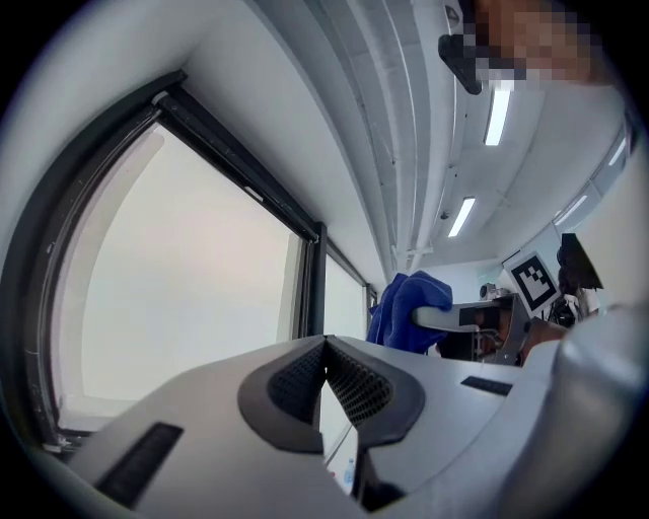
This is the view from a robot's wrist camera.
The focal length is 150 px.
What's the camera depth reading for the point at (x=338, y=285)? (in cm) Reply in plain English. It's 132.2 cm away.
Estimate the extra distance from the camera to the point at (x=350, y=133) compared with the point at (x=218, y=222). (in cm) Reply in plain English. By about 15.4 cm.
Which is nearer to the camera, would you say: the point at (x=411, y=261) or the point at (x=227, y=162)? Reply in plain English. That would be the point at (x=227, y=162).
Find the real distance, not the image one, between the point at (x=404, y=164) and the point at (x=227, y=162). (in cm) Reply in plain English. Approximately 80.1 cm.
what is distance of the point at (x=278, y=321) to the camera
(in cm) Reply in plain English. The point at (x=278, y=321) sits about 63.0 cm away.
